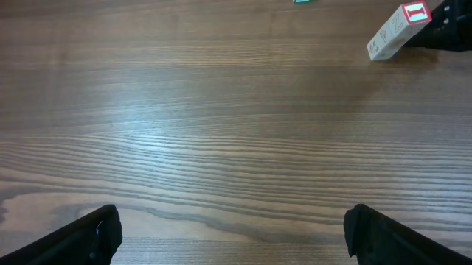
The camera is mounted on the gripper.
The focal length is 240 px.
Would the hand remain short of the tower following a 0.11 m forward move along its axis? Yes or no?
yes
how much left or right till im lined up with the tower
(Unit: metres)
0.209 m to the right
